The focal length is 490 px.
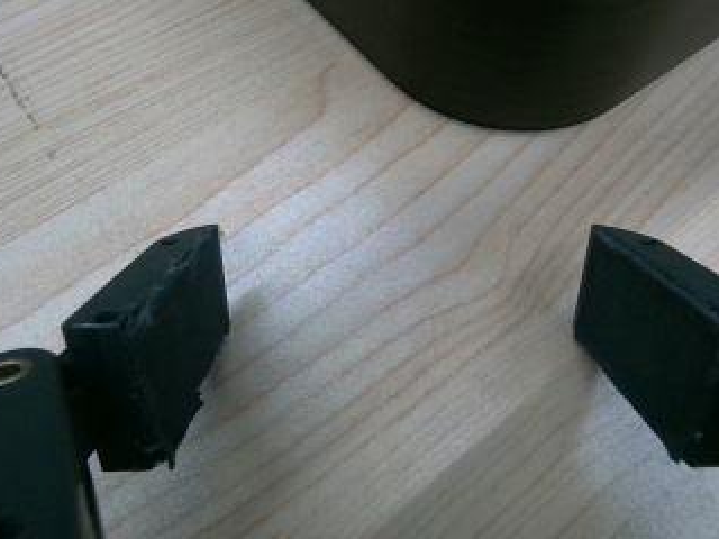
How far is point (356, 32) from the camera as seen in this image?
5.09 inches

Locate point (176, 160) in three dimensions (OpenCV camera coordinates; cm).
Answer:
(-4.5, -2.7, 12.1)

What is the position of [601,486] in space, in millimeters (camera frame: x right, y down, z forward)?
(45, 41, 90)

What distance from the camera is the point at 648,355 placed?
7.3 centimetres

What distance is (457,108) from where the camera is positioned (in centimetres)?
12.1

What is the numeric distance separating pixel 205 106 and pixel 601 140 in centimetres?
10.3

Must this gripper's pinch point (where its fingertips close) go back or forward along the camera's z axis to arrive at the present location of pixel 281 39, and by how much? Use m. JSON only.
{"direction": "forward", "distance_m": 0.026}

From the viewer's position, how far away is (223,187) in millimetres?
117

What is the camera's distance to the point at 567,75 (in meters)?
0.105

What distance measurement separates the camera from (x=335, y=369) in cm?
9.9

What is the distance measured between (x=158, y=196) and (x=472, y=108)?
3.11 inches

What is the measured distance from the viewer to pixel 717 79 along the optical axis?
13.1 cm

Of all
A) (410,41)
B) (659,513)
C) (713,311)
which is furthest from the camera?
(410,41)

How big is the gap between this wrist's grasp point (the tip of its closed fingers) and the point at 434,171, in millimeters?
32

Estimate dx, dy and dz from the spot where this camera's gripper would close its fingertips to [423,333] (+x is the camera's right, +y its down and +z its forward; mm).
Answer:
(1, 7, -10)

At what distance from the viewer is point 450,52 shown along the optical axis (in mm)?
107

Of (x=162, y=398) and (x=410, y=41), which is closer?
(x=162, y=398)

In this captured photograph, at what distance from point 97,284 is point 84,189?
0.085 feet

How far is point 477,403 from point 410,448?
0.016m

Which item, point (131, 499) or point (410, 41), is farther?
point (410, 41)

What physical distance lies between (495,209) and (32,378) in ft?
0.310

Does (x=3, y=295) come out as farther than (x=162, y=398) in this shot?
Yes

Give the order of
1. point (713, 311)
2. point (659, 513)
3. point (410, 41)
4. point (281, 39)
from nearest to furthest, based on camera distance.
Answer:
point (713, 311), point (659, 513), point (410, 41), point (281, 39)

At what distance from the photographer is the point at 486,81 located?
109 mm

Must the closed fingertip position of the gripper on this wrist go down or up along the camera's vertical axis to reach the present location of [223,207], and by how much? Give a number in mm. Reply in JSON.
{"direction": "up", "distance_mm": 21}

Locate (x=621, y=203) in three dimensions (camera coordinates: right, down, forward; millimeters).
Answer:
(63, -16, 115)

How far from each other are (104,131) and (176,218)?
0.034 m
